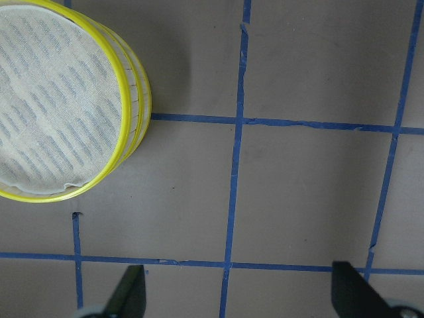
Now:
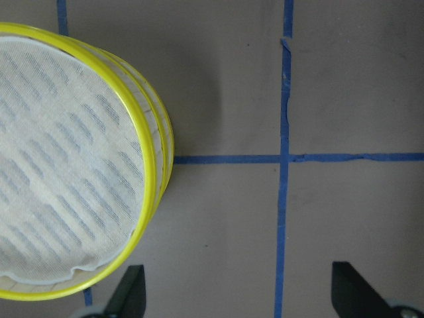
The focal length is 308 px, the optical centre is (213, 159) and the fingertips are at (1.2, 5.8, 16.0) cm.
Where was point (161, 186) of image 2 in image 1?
[136, 130]
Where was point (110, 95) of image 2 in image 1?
[101, 54]
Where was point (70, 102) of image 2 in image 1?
[70, 58]
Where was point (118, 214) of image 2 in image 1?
[102, 146]
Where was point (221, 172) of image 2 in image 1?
[188, 128]
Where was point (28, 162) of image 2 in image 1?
[36, 102]
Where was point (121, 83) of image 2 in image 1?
[109, 46]
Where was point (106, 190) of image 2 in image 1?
[94, 127]
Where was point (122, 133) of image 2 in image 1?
[108, 84]
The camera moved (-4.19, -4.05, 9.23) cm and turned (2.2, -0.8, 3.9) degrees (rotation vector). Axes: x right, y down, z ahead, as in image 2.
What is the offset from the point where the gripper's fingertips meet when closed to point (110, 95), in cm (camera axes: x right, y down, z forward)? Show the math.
Match in image 1: (101, 54)
Lens distortion: small
With the camera's turn undone = (101, 54) rotated by (-2.2, 0.8, -3.9) degrees = (101, 75)
Disparity in y = 75 - 95 = -20 px
Pixels from centre = 75 - 159 = -84 px
Depth = (focal length * move down - pixels from centre * move ahead) / disparity = (308 * (-4.05) - (-84) * 9.23) / (-20) = (-1247.4 - (-775.32)) / (-20) = -472.08 / (-20) = 23.6 cm
Right of the camera = (x - centre x) * depth / focal length = (110 - 213) * 23.6 / 308 = -7.9 cm
Down from the camera = (y - centre y) * depth / focal length = (95 - 159) * 23.6 / 308 = -4.9 cm
From the fingertips = (right, down, depth) - fingertips = (-7.9, -4.9, 23.6) - (1.2, 5.8, 16.0) = (-9.1, -10.7, 7.6) cm
If I closed now, would that point be between the fingertips? no
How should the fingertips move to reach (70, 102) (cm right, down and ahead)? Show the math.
Match in image 1: (70, 58)
Lens distortion: small
With the camera's turn undone = (70, 58) rotated by (-2.2, 0.8, -3.9) degrees = (71, 81)
Disparity in y = 81 - 102 = -21 px
Pixels from centre = 81 - 159 = -78 px
Depth = (focal length * move down - pixels from centre * move ahead) / disparity = (308 * (-4.05) - (-78) * 9.23) / (-21) = (-1247.4 - (-719.94)) / (-21) = -527.46 / (-21) = 25.1 cm
Right of the camera = (x - centre x) * depth / focal length = (70 - 213) * 25.1 / 308 = -11.7 cm
Down from the camera = (y - centre y) * depth / focal length = (102 - 159) * 25.1 / 308 = -4.6 cm
From the fingertips = (right, down, depth) - fingertips = (-11.7, -4.6, 25.1) - (1.2, 5.8, 16.0) = (-12.9, -10.4, 9.1) cm
If I closed now, would that point be between the fingertips? no
